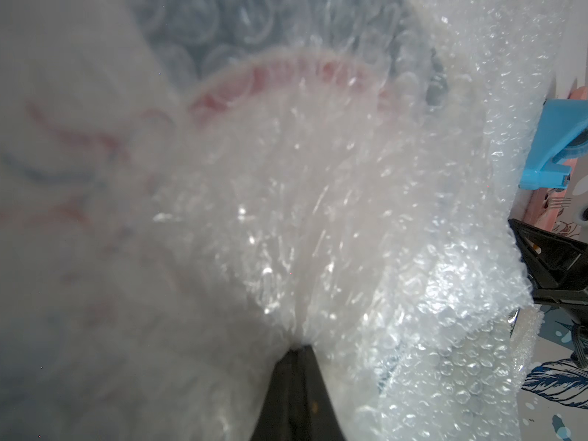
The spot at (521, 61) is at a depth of 17.2cm.
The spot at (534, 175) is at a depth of 29.6cm.
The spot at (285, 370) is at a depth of 7.9cm.
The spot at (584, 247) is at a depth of 26.8cm.
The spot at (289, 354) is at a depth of 8.6cm.
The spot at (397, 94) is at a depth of 8.3cm.
